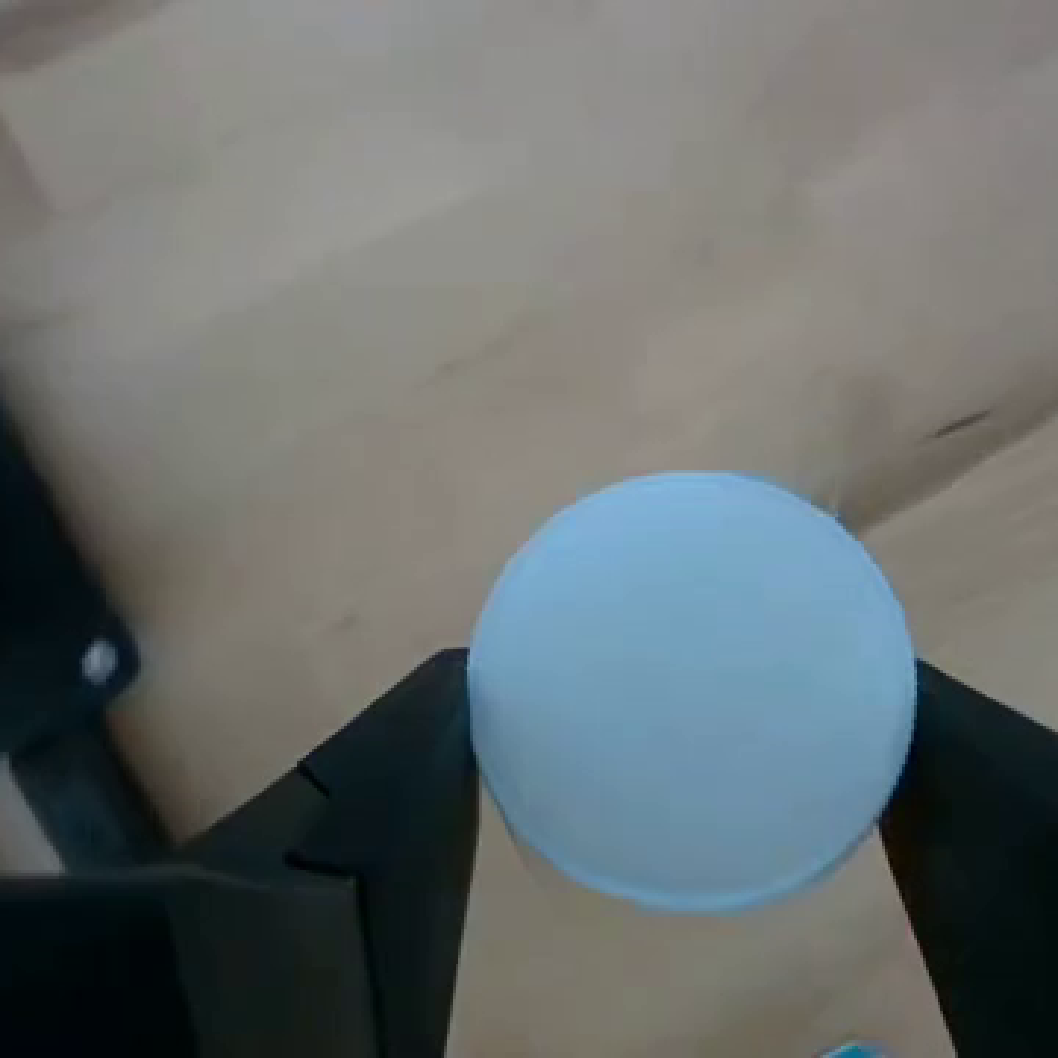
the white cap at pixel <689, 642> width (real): 1.7 in
